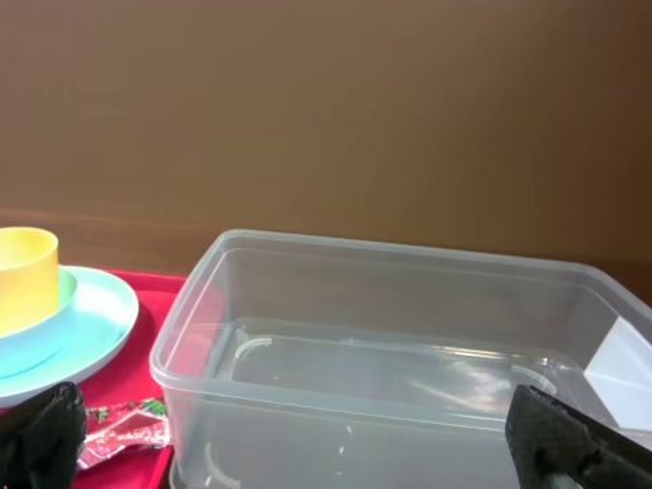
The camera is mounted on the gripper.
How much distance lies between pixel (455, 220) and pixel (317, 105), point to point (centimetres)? 24.8 cm.
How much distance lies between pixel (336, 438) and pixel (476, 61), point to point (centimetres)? 47.4 cm.
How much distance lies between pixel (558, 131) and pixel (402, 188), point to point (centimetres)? 20.3 cm.
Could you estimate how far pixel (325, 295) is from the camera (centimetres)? 38.1 cm.
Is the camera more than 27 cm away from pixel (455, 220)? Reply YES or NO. YES.
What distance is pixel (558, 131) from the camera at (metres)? 0.569 m.
